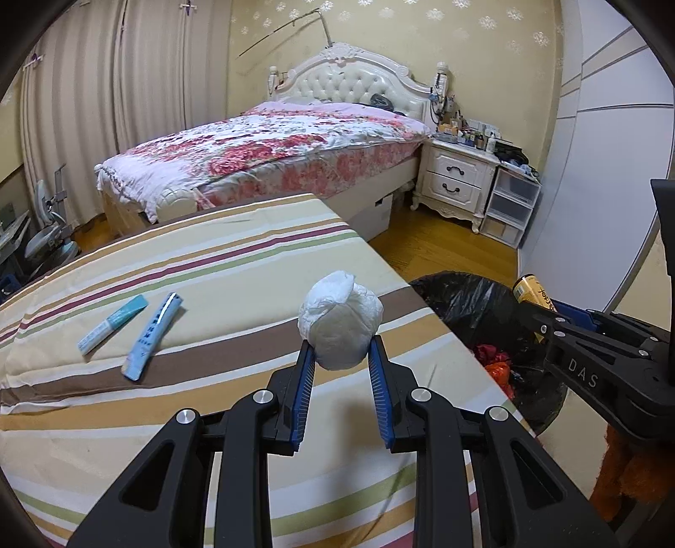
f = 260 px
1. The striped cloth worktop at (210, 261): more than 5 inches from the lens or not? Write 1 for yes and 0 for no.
1
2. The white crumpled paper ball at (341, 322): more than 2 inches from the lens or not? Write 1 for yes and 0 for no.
1
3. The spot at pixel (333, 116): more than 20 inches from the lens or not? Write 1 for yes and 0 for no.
1
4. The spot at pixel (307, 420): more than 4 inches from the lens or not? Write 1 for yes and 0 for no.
1
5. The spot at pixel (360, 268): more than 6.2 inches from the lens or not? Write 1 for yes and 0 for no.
1
